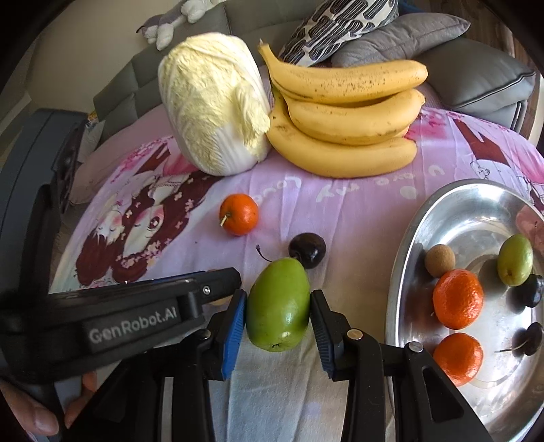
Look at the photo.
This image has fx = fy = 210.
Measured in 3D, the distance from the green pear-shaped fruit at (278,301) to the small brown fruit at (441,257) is 11.6 cm.
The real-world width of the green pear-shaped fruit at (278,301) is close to 3.4 cm.
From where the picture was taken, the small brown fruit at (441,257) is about 11.2 cm away.
